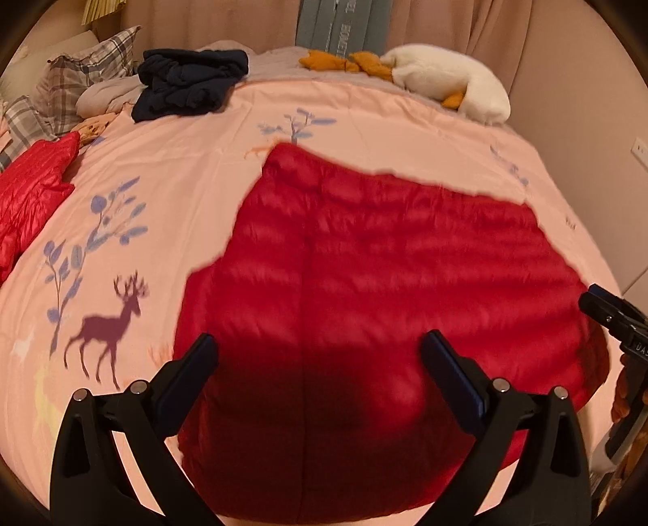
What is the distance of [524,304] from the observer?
0.123 meters

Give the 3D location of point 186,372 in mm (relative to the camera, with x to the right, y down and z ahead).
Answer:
(-50, 41, 77)

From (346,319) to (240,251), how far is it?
70mm

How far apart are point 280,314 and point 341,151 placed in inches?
13.62

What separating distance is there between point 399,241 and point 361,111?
20.45 inches

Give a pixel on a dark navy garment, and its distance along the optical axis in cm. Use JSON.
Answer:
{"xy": [186, 81], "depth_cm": 39.2}

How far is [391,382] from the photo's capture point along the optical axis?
102 millimetres

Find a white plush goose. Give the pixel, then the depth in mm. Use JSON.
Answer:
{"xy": [446, 81], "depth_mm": 556}

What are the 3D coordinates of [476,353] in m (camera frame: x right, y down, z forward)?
(0.082, 0.047, 0.107)

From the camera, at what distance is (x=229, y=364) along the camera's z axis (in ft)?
0.341

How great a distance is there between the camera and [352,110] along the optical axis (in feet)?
1.737

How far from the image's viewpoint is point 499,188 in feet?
1.356

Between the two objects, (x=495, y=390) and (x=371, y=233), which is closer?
(x=495, y=390)

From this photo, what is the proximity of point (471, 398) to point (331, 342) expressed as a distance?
67 mm

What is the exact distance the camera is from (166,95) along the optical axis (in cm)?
39.8

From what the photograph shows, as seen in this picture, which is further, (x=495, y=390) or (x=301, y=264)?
(x=301, y=264)

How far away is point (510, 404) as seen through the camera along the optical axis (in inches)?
2.02

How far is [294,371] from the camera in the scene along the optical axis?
0.347 ft

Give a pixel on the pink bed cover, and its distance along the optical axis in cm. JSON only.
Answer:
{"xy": [170, 194], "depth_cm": 27.6}

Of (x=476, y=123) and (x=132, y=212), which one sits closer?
(x=132, y=212)
